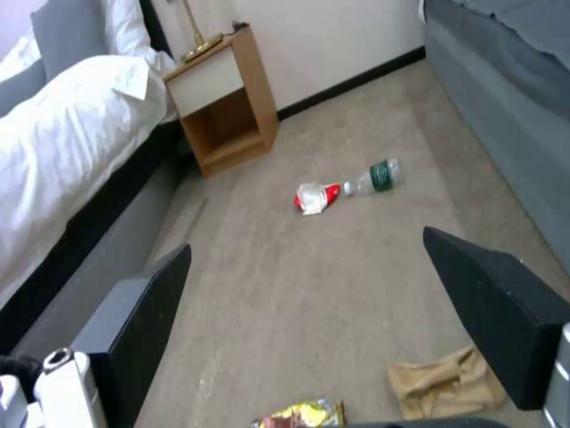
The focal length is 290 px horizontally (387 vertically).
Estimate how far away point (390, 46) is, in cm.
150.8
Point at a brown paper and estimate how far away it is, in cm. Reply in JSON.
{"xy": [454, 385], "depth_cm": 44.7}
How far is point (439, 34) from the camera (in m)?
0.958
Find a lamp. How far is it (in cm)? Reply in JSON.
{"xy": [202, 45], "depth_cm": 138.2}
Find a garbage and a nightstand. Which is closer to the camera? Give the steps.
Garbage: at (313, 197), depth ≈ 98.7 cm
Nightstand: at (220, 93), depth ≈ 140.4 cm
Compare the depths: 98.7 < 140.4
Answer: garbage
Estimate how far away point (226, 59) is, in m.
1.331
